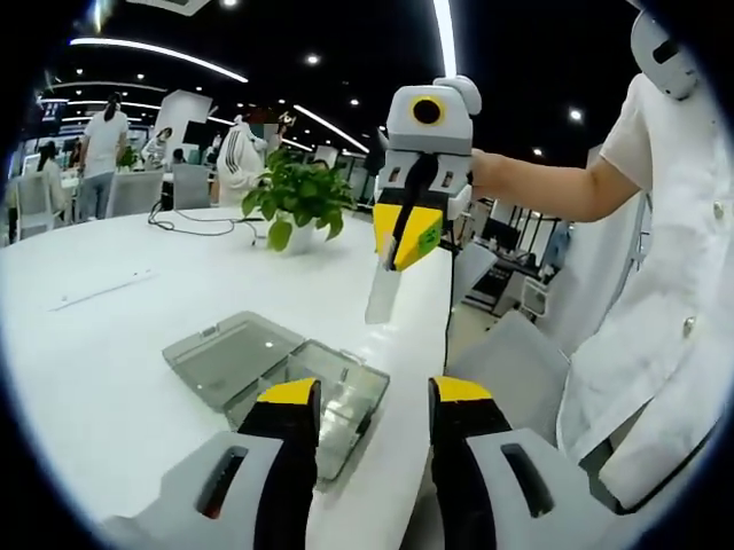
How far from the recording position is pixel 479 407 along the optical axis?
7.5 centimetres

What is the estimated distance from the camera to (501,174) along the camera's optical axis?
25.3 cm

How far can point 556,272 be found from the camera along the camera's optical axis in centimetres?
212.6

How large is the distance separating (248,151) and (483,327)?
2.525m

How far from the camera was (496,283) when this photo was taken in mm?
2686

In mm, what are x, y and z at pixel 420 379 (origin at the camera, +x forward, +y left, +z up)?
(343, -74, -164)

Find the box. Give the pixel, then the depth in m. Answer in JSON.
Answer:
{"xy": [345, 397], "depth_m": 0.272}

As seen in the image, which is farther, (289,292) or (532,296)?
(532,296)

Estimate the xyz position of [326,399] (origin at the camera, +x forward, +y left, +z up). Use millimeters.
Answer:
(260, 55, -151)

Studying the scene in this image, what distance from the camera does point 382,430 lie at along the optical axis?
23.7cm

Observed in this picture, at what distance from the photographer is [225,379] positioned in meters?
0.205

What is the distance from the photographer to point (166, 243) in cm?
49.2

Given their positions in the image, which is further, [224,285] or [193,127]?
[193,127]

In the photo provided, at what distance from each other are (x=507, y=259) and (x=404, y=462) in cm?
293.0

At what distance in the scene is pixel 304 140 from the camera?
16.532 ft

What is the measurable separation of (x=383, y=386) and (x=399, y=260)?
0.187 meters

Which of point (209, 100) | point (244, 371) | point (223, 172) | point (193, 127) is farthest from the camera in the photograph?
point (209, 100)

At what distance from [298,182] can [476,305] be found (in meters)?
2.718
